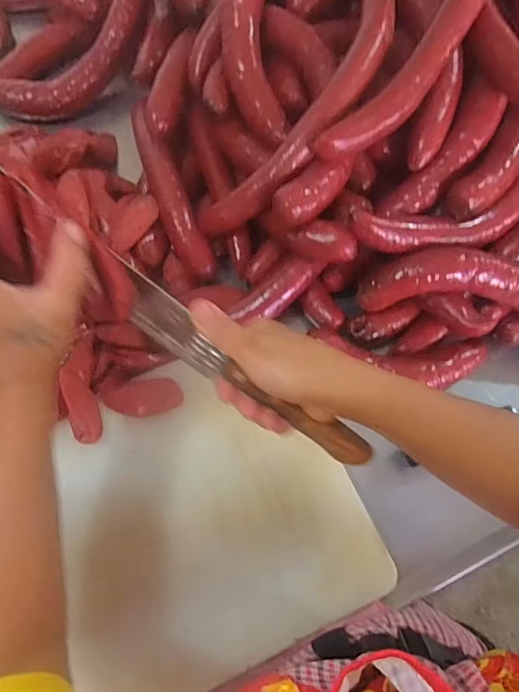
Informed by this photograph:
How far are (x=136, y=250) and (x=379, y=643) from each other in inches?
17.86

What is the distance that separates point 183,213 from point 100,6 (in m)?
0.357

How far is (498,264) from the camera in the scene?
51.6cm

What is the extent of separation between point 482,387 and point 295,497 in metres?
0.282

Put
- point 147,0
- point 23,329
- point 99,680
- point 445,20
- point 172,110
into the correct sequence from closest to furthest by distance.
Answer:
point 23,329, point 99,680, point 445,20, point 172,110, point 147,0

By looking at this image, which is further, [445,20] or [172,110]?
[172,110]

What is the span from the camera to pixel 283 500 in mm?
450

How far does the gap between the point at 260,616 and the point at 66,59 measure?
2.431 feet

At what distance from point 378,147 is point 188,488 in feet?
1.310

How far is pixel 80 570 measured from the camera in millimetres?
403

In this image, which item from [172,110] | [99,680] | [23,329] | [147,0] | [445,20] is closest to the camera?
[23,329]

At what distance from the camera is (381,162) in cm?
51.5

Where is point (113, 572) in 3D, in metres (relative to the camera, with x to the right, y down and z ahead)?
(-0.137, 0.213, 0.412)

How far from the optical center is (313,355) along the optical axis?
30.8cm

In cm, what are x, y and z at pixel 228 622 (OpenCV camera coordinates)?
(-3.0, 26.2, 41.2)

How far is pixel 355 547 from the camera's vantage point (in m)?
0.437

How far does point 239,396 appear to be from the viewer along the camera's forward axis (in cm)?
35.0

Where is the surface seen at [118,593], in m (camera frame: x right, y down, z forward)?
(-0.131, 0.231, 0.407)

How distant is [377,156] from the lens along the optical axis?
1.687ft

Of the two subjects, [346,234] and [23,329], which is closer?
[23,329]

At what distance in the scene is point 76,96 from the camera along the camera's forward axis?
0.651 meters

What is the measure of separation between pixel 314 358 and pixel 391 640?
0.816 feet

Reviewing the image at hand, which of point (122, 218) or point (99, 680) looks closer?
point (99, 680)
